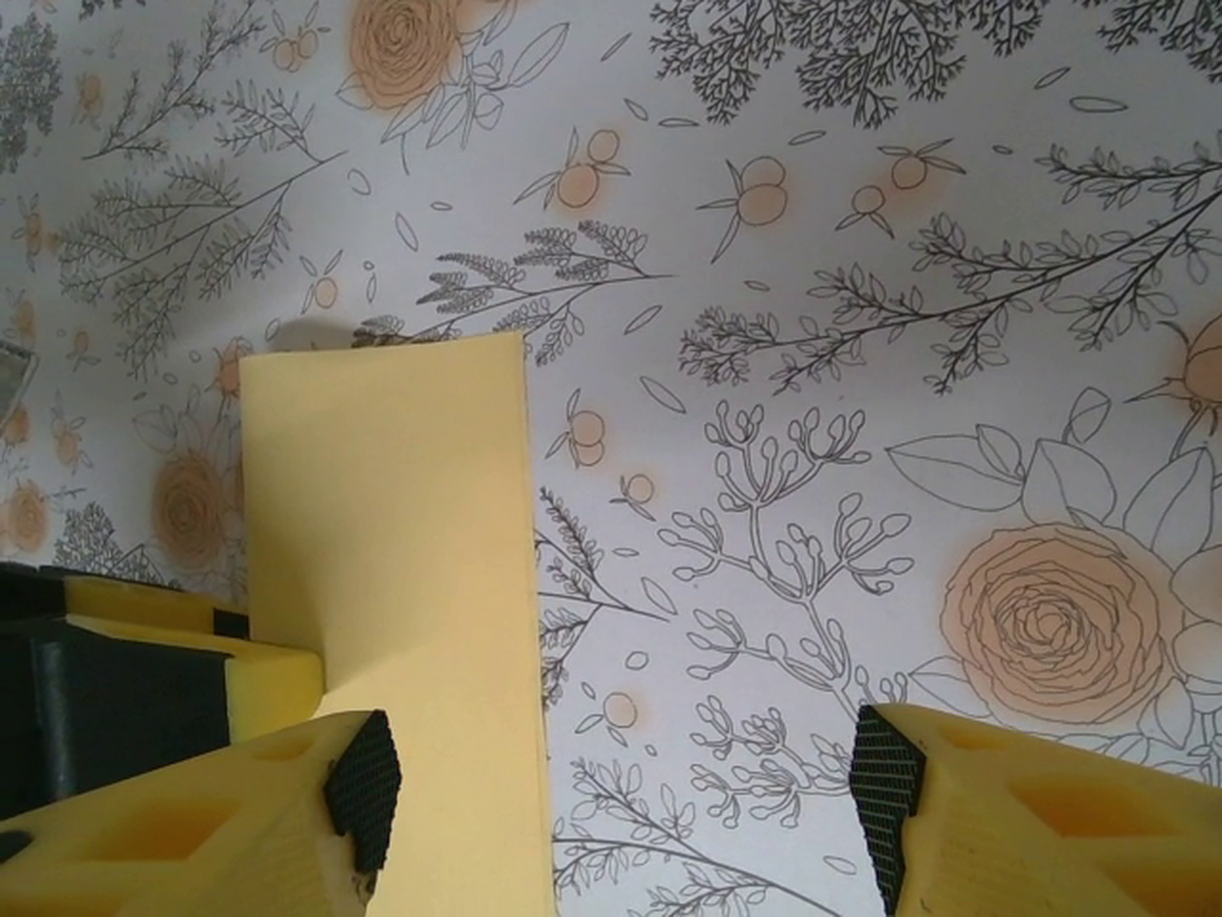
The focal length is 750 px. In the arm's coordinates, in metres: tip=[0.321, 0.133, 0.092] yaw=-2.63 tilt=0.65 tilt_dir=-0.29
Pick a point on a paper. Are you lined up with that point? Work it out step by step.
Paper: pixel (388, 457)
Where the gripper would land if lowered straight down: (792, 622)
Gap right in the picture ≈ -0.111 m
Gap up in the picture ≈ 0.039 m
Picture right, in the arm's axes = (cos(yaw), sin(yaw)) = (cos(-2.63), sin(-2.63)) = (-0.872, -0.490)
Picture up, in the arm's axes = (-sin(yaw), cos(yaw)) = (0.490, -0.872)
Move = gap right × picture right + gap up × picture up = -0.111 × (-0.872, -0.490) + 0.039 × (0.490, -0.872) = (0.116, 0.020) m
Goal = tip + move = (0.321, 0.133) + (0.116, 0.020) = (0.437, 0.153) m
Distance to move = √(0.116² + 0.020²) = 0.118 m
Lined up (within 0.02 m)? 0.118 ≥ 0.02, so no
